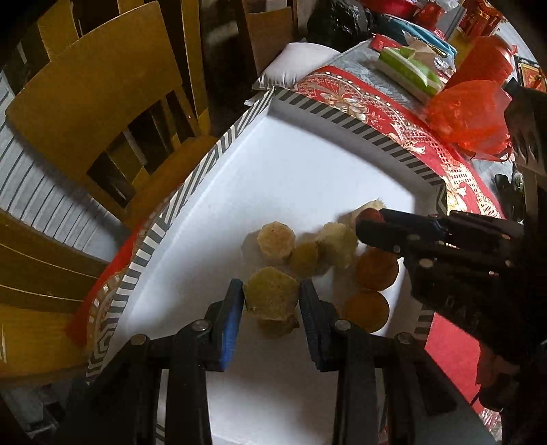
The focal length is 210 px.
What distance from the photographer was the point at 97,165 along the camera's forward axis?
392 millimetres

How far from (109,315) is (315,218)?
0.179 meters

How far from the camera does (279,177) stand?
18.9 cm

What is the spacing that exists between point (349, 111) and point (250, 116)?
156 millimetres

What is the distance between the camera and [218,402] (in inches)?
4.73

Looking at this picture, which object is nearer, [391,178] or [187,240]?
[187,240]

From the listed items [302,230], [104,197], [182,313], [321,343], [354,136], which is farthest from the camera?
[104,197]

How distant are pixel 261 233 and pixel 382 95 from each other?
341mm

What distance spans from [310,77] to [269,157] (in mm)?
195

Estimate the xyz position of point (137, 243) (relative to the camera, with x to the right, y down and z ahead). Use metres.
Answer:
(-0.120, 0.011, 0.160)

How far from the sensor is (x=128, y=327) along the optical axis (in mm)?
128

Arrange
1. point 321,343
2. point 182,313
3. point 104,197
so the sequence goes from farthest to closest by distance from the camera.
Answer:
1. point 104,197
2. point 182,313
3. point 321,343

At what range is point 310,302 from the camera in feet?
0.312

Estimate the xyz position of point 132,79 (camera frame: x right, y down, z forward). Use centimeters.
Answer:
(-30.3, -32.7, 29.2)

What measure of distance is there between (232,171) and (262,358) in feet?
0.525

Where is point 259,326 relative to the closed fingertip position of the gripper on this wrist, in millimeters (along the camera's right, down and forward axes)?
(-8, 31, 3)

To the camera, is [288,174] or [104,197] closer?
[288,174]

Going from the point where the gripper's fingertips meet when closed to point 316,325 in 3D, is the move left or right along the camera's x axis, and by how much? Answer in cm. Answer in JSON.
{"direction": "right", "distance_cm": 1.9}

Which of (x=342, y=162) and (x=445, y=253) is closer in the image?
(x=445, y=253)

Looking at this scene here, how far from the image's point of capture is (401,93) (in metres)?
0.311

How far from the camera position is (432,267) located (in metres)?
0.072

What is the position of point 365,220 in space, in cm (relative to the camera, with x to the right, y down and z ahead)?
(6.5, -0.7, 13.4)

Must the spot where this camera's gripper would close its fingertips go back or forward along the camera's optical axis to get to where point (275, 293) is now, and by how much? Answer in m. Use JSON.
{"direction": "back", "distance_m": 0.022}

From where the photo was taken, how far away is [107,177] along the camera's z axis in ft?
1.476

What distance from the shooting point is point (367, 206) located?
0.534ft

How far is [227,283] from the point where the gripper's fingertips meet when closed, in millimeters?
40

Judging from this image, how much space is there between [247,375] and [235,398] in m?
0.024
